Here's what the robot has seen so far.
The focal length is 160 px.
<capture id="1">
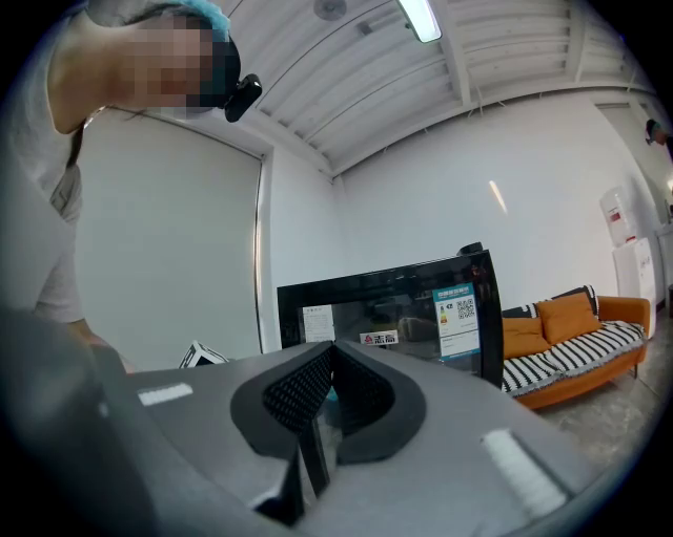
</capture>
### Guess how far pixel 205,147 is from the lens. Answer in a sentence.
The range from the camera to pixel 205,147 is 113cm.

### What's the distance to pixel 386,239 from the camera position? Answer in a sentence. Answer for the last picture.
Relative to the camera, pixel 386,239 sits at a depth of 183cm.

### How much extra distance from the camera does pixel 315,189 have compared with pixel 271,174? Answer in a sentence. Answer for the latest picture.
The depth of pixel 315,189 exceeds that of pixel 271,174 by 52cm.

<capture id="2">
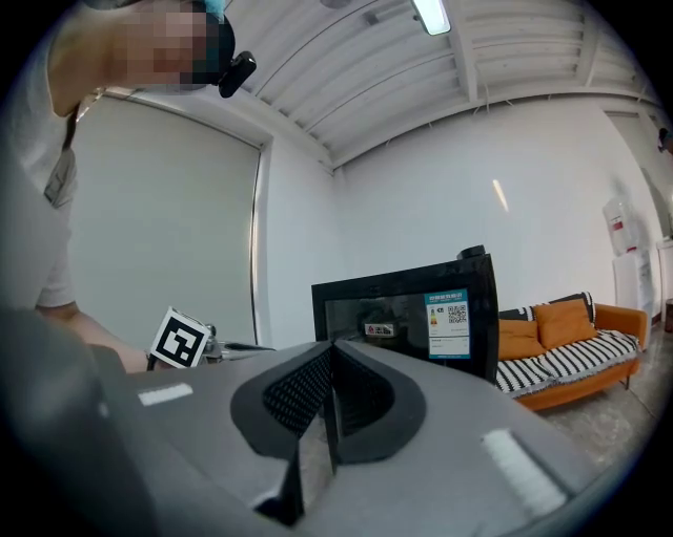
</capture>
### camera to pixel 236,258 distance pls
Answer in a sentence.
Seen from the camera, pixel 236,258 lies at a depth of 125cm.

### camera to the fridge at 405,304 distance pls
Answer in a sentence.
In this image, the depth of the fridge at 405,304 is roughly 29cm.

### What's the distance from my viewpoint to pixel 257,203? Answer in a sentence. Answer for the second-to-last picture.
The z-distance from the camera to pixel 257,203 is 154cm.

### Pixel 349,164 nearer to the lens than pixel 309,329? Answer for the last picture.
No.

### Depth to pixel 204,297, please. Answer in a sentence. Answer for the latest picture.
The range from the camera to pixel 204,297 is 99cm.

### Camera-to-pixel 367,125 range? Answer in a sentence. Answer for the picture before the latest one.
Relative to the camera, pixel 367,125 sits at a depth of 178cm.

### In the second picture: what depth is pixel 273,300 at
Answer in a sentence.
Measured from the camera, pixel 273,300 is 116cm away.

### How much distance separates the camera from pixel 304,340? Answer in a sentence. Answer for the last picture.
The distance between the camera and pixel 304,340 comes out to 129cm.

